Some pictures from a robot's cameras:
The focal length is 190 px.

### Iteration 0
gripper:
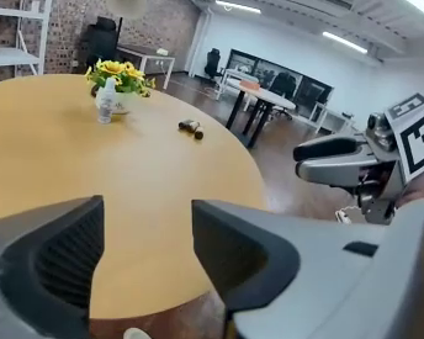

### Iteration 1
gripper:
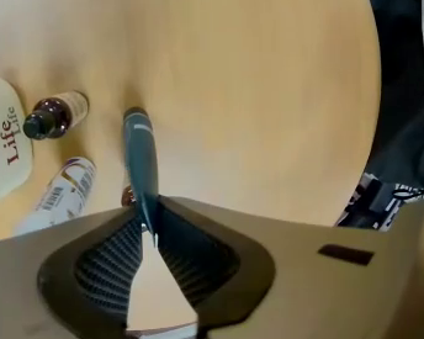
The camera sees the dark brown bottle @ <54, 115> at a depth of 9.4 centimeters.
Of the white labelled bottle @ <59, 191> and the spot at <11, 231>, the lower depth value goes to the white labelled bottle @ <59, 191>.
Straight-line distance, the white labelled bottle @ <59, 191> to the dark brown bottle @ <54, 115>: 6.7 centimeters.
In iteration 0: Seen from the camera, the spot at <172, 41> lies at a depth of 406.2 centimeters.
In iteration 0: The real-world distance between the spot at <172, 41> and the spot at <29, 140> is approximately 502.8 centimeters.
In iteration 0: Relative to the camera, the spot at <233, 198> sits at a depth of 48.6 centimeters.
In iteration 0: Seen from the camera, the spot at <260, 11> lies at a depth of 369.6 centimeters.
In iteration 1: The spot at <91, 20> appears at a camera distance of 11.0 centimeters.
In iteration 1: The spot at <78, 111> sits 12.3 centimeters from the camera.
